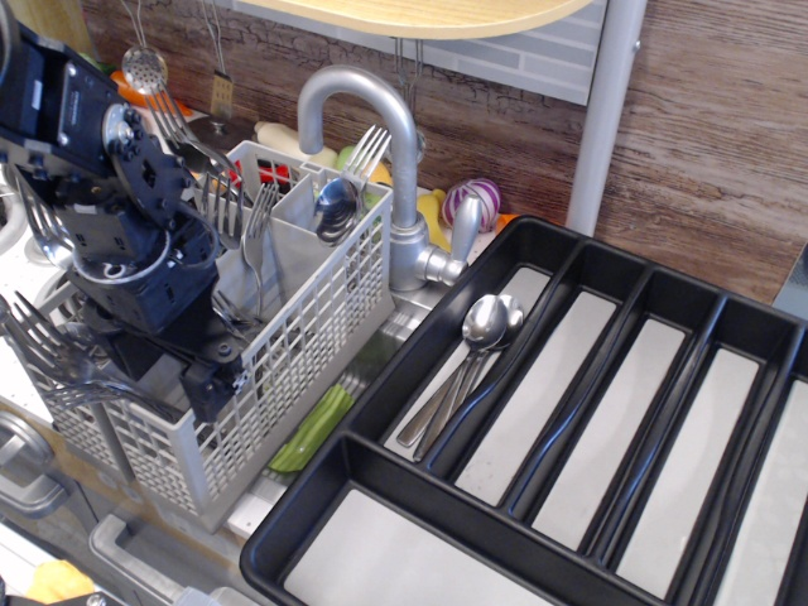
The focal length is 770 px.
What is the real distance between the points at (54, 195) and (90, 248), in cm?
2.7
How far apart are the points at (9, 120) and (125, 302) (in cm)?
12.9
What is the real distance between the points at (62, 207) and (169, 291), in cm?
6.5
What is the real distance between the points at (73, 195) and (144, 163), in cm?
3.0
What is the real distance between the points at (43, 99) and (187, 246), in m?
0.11
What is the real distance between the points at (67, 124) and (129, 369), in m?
0.20
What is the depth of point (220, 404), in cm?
39.8
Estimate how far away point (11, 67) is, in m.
0.20
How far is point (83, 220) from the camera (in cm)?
30.0
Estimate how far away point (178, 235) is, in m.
0.34
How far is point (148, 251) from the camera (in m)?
0.32
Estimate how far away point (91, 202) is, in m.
0.29
